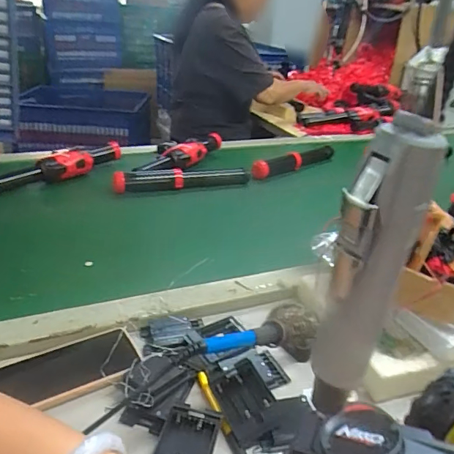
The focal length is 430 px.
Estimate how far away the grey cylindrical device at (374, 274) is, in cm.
23.4
